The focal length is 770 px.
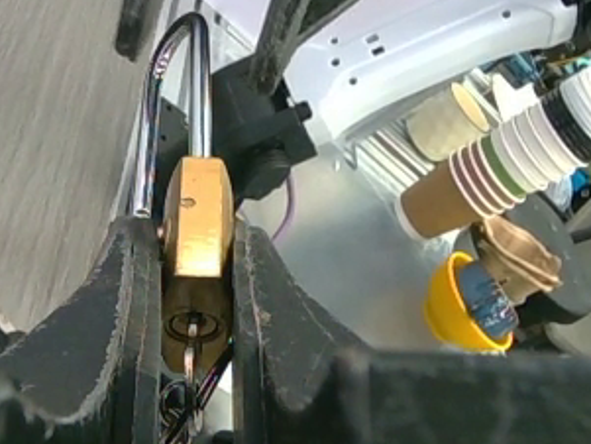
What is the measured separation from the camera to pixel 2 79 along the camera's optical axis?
0.538 m

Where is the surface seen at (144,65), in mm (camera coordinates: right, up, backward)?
(-139, 144, -693)

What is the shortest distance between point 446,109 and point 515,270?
272 millimetres

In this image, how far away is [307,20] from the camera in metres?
0.204

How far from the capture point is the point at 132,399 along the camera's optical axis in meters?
0.078

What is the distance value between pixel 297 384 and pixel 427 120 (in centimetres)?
106.3

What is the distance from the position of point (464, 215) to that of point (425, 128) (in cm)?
23.7

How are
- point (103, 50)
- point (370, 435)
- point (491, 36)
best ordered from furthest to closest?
1. point (103, 50)
2. point (491, 36)
3. point (370, 435)

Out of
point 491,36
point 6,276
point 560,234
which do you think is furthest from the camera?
point 560,234

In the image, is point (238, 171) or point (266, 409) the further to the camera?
point (238, 171)

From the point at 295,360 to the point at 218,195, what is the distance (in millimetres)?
53

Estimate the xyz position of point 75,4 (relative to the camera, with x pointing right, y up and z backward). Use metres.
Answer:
(-0.194, 0.192, -0.652)

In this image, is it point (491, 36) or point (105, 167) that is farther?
point (105, 167)

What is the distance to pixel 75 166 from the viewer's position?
0.558 meters

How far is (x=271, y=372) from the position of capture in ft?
0.253

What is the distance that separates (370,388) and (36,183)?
0.514m

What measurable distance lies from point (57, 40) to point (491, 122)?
100.2cm

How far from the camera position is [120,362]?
3.16 inches

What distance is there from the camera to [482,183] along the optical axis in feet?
2.901

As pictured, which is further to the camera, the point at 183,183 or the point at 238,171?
the point at 238,171

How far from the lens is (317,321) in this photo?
0.312ft

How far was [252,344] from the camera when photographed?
0.289 feet

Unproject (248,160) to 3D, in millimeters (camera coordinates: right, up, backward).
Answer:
(-33, 43, -534)
